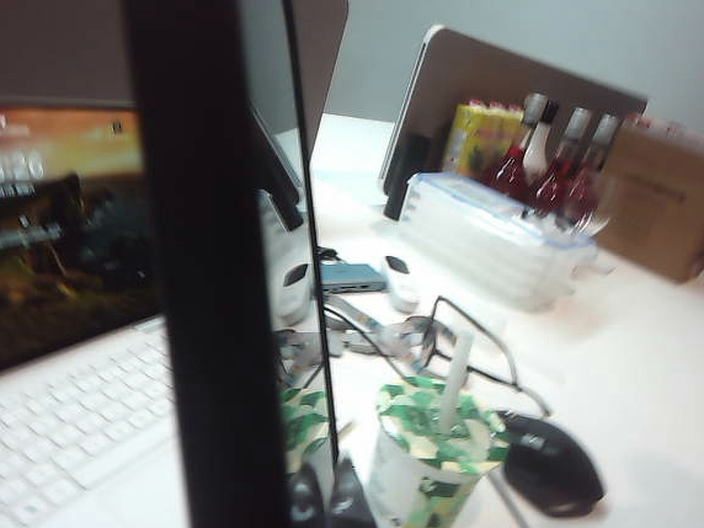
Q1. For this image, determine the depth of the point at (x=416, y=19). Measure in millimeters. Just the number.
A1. 2432

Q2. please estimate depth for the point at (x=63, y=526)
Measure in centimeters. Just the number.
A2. 33.1

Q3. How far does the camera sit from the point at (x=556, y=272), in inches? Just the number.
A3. 31.6

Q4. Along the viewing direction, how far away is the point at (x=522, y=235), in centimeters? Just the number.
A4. 78.0

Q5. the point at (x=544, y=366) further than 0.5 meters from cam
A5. Yes

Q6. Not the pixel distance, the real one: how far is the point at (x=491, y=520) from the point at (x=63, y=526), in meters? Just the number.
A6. 0.296

